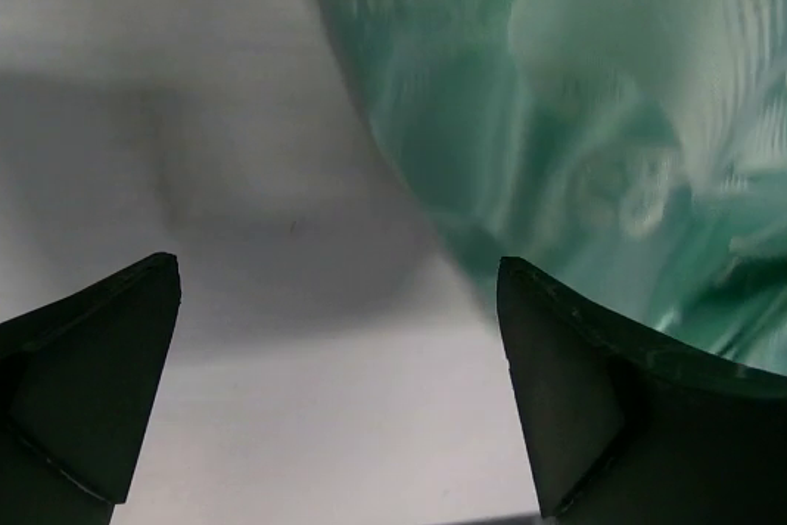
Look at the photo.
**Sideways move to line up with the green cloth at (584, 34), please. Use cm. Just the number. Count right as positive.**
6.0

**Along the approach vector, what's the offset from the TCP to the green cloth? Use cm. Just the number.**
3.7

